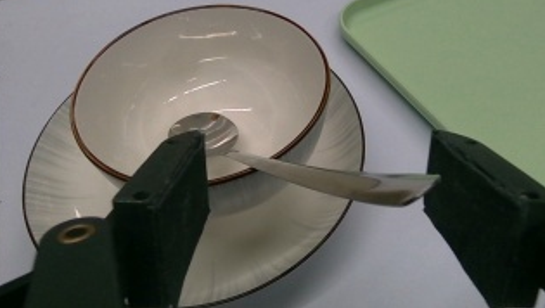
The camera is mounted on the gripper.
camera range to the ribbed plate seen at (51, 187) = 0.197 meters
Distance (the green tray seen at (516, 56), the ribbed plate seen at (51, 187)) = 0.308 meters
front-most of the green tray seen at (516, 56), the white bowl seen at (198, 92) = The white bowl
